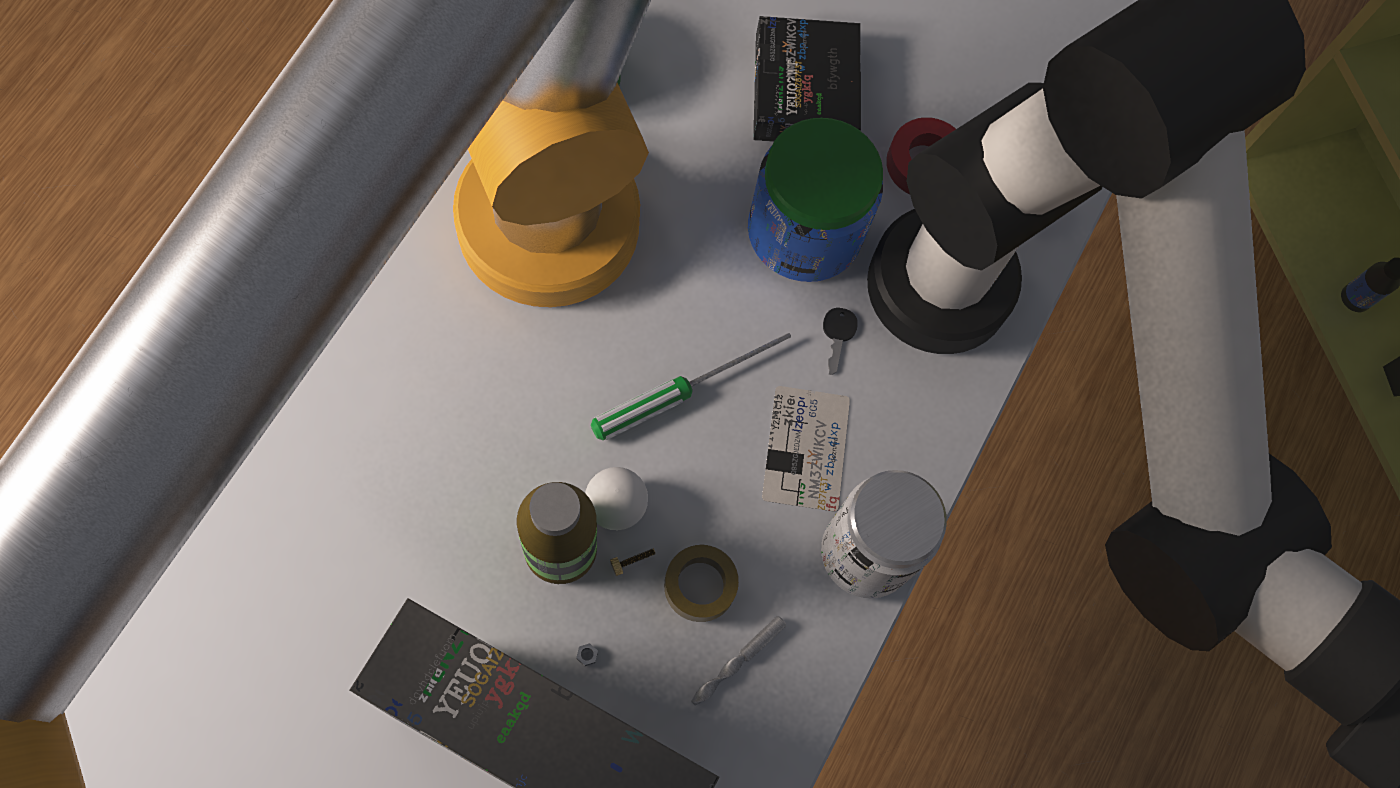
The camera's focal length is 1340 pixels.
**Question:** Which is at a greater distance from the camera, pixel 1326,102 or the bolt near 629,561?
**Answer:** pixel 1326,102

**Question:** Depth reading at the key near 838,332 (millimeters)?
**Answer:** 975 mm

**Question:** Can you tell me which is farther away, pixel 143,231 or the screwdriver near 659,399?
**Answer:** pixel 143,231

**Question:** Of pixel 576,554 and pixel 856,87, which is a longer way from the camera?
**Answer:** pixel 856,87

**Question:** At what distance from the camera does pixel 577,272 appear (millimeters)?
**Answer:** 942 mm

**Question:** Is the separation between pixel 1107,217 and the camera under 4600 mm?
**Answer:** yes

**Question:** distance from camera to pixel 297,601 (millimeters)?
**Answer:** 890 mm

